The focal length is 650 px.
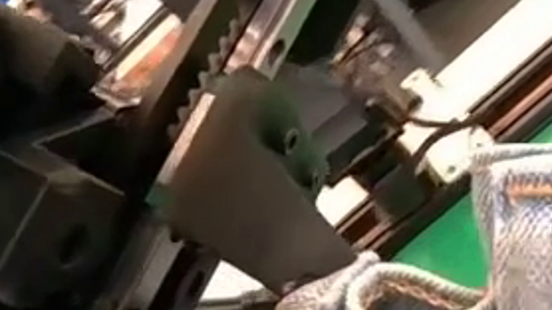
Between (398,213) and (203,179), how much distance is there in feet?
1.43

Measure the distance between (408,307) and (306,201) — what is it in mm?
32

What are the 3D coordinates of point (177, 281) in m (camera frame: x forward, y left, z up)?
(0.127, 0.018, -0.025)

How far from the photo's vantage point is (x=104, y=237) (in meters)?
0.12

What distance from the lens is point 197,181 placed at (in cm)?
11.9

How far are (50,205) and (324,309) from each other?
0.05 meters

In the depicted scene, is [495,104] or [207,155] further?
[495,104]

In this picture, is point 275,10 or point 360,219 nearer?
point 275,10

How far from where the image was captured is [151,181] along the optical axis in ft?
0.42

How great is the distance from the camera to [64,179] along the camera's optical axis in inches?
4.38

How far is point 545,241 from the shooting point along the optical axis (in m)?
0.08

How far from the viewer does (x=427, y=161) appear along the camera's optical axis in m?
0.54

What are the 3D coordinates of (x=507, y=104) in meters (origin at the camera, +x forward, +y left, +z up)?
(0.566, -0.211, 0.048)

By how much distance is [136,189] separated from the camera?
0.414ft

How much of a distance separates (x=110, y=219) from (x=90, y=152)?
0.01 metres

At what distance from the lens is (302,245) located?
0.12 m

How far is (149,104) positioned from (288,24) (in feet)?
0.10

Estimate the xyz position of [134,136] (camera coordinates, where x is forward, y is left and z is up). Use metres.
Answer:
(0.126, 0.025, 0.003)

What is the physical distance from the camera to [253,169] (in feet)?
0.40
